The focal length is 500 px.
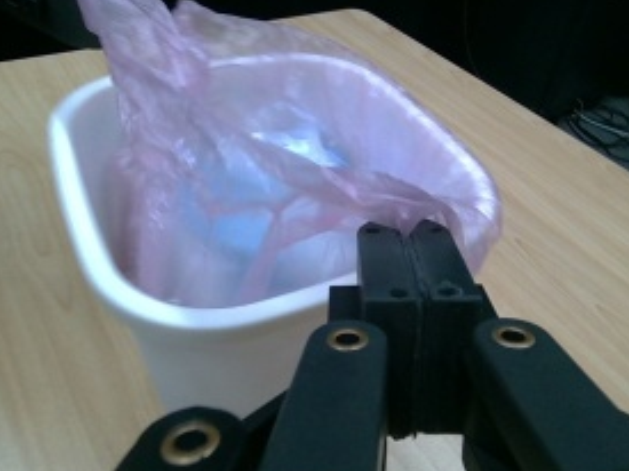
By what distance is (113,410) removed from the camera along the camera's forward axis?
0.861 ft

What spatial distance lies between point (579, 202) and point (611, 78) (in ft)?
5.950

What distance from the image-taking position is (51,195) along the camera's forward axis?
36.9 cm

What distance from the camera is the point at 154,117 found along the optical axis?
136 mm

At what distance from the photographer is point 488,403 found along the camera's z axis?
0.216ft

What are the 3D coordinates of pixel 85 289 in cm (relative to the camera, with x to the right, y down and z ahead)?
(-13.7, 3.2, 31.3)

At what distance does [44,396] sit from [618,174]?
0.489 metres

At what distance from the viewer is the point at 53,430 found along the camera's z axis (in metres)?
0.254

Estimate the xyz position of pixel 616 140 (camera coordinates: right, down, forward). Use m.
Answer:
(1.131, -0.355, 1.756)

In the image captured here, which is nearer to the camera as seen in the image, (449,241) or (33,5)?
(449,241)

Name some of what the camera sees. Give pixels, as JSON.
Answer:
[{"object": "bin", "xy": [206, 341]}]

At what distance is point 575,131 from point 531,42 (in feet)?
1.483

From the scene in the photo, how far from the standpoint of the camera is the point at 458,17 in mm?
1505

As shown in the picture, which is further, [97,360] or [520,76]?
[520,76]

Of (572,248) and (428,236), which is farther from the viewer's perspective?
(572,248)

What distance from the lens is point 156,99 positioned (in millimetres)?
137

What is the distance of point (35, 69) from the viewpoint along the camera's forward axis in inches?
19.22

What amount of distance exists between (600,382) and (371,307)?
281 mm
